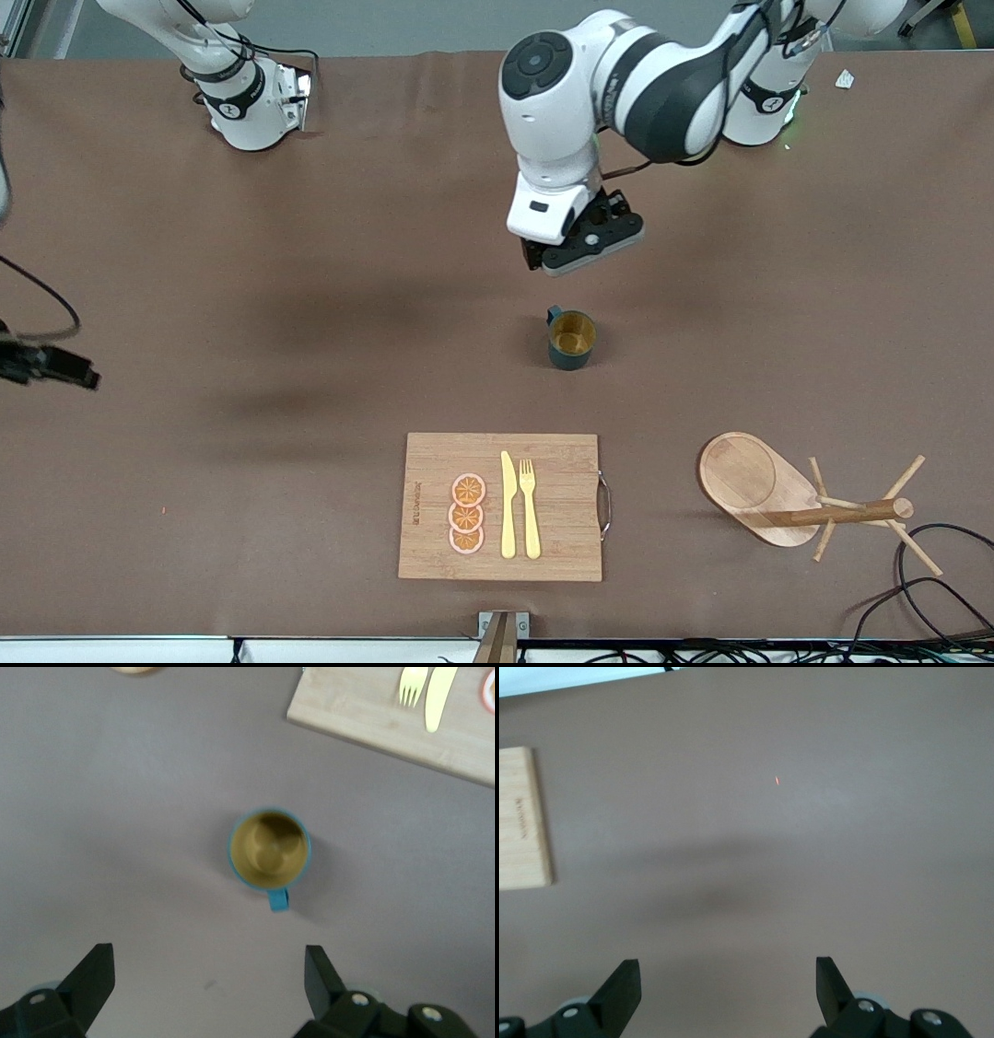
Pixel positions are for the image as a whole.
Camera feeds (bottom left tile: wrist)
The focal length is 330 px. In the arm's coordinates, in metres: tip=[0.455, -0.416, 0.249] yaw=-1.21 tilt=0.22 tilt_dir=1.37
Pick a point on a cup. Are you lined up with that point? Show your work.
Cup: at (269, 849)
Where the gripper would land: (260, 894)
Error right in the picture ≈ 0.013 m
Error up in the picture ≈ 0.057 m
Picture right, in the arm's axes = (cos(yaw), sin(yaw)) = (cos(-1.21), sin(-1.21)) = (0.353, -0.936)
Picture up, in the arm's axes = (-sin(yaw), cos(yaw)) = (0.936, 0.353)
Move = error right × picture right + error up × picture up = 0.013 × (0.353, -0.936) + 0.057 × (0.936, 0.353) = (0.058, 0.008) m
New position = tip + move = (0.455, -0.416) + (0.058, 0.008) = (0.513, -0.408) m
Length of the move = √(0.058² + 0.008²) = 0.059 m
Lined up (within 0.02 m)? 0.059 ≥ 0.02, so no
